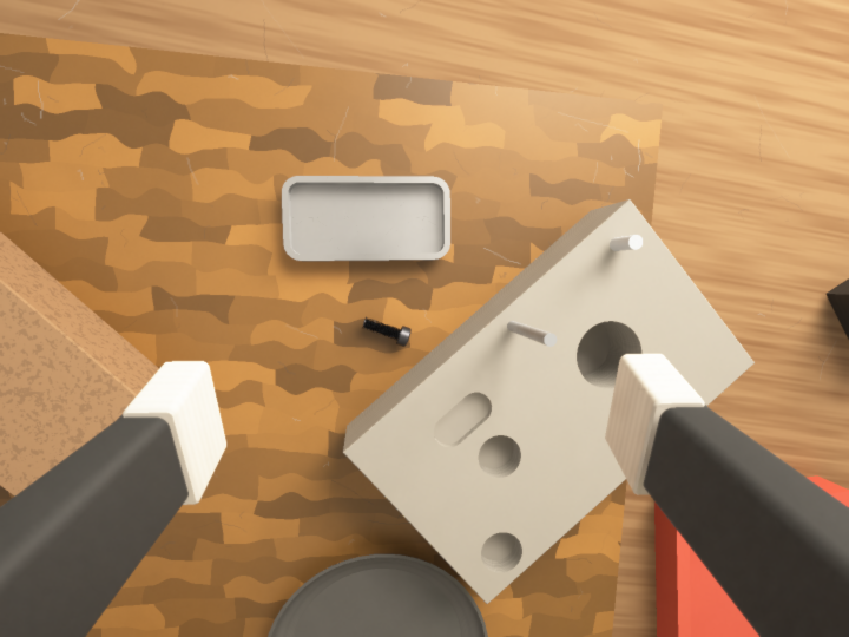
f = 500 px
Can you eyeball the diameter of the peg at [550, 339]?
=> 0.6 cm
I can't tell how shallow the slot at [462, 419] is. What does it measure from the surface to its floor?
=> 0.5 cm
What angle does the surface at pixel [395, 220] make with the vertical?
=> 90 degrees
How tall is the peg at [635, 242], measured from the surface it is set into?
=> 2.1 cm
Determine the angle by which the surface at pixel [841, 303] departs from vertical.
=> 0 degrees
